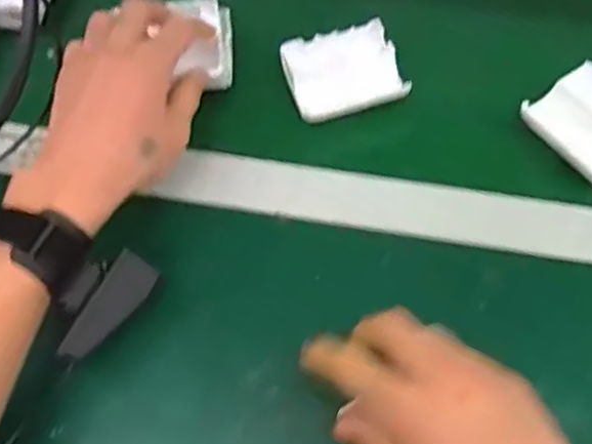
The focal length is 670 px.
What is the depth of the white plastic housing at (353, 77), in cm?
49.7
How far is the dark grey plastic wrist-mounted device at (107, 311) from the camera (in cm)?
38.4
